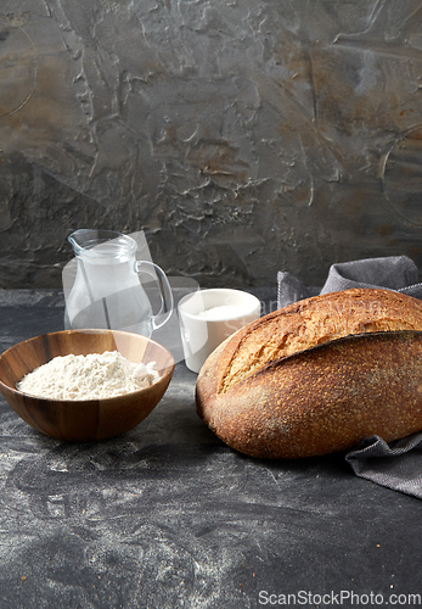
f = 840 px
The range from the camera to the white flour in bowl is 0.917 metres.
The Euclidean distance from the white ceramic cup at 213,320 to the white flour in bowl at 88,376 measures 0.202 metres.
Of the jug handle and pixel 294,79, the one in front from the camera's view is the jug handle.
The white ceramic cup has a depth from the camera of 1.054 metres.
